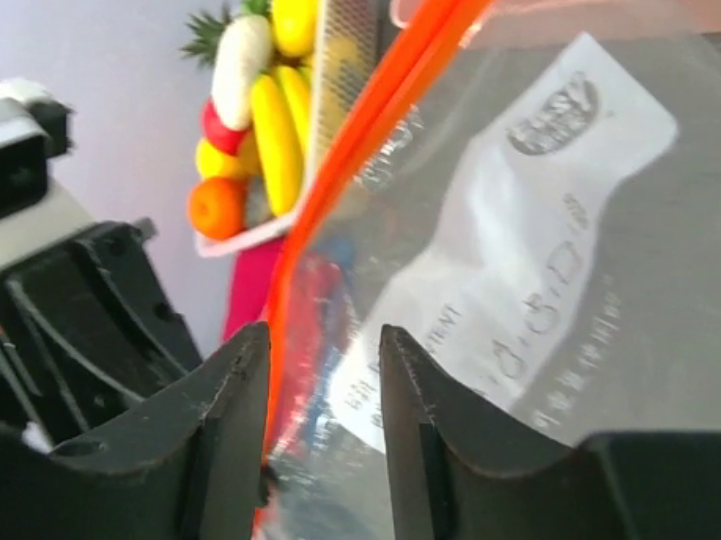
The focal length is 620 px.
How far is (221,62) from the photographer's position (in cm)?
62.8

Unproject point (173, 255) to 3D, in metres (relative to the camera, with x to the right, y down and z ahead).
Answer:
(-0.272, -0.021, 0.885)

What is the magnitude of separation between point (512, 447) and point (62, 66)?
823 millimetres

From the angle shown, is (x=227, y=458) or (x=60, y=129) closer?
(x=227, y=458)

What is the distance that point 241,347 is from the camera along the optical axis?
0.395 feet

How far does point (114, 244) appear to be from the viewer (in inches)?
9.81

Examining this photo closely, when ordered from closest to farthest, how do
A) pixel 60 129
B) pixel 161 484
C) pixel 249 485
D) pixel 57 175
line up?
1. pixel 161 484
2. pixel 249 485
3. pixel 60 129
4. pixel 57 175

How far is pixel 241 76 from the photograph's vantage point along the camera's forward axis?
0.617 meters

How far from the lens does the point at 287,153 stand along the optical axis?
0.610 m

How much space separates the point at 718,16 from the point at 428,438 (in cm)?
40.1

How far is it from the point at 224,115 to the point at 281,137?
72 millimetres

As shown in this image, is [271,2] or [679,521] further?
[271,2]

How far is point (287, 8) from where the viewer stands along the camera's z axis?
0.636 metres

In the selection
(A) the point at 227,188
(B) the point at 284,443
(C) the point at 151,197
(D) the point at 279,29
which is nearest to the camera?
(B) the point at 284,443

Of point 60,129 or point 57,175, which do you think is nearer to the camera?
point 60,129

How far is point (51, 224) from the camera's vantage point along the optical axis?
9.78 inches

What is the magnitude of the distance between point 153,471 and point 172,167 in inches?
33.50

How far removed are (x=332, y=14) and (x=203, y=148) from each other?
22.7 centimetres

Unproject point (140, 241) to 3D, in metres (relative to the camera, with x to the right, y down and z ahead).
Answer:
(-0.094, -0.012, 0.260)

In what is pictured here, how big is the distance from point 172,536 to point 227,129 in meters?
0.642

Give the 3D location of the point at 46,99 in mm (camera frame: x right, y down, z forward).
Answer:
(-123, -67, 234)

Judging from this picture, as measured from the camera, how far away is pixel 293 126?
61.5cm

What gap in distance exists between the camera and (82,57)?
75.7 centimetres
